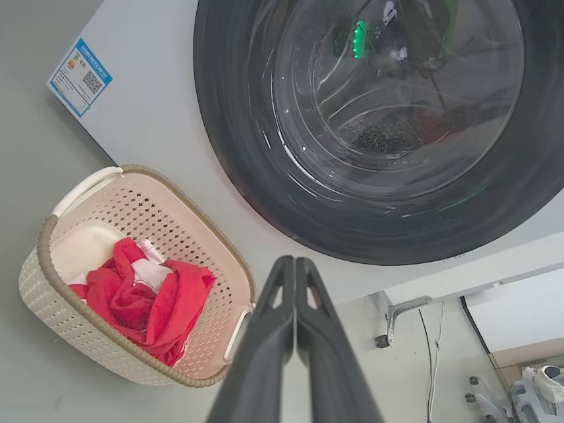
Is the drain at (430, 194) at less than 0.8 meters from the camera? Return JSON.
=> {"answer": null}
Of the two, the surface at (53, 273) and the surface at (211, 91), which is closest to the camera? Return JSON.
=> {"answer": "surface at (53, 273)"}
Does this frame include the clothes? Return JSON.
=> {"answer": true}
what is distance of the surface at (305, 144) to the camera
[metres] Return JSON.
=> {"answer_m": 0.462}
